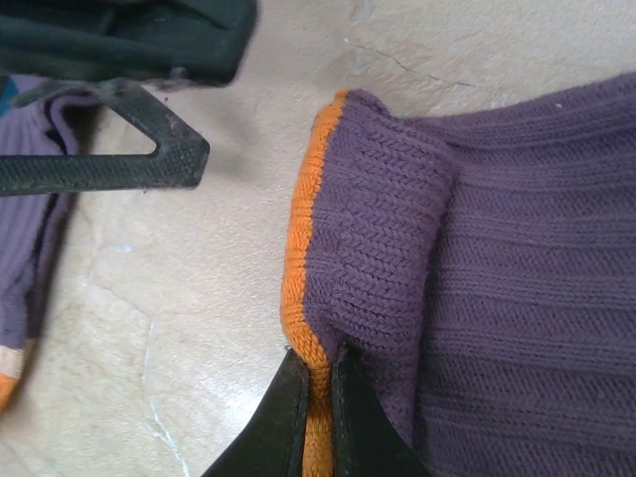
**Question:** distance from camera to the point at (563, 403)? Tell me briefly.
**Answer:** 0.079 metres, roughly.

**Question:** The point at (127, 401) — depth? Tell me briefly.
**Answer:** It's about 0.140 metres away.

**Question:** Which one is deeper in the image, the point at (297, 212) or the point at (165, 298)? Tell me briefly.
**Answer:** The point at (165, 298) is farther.

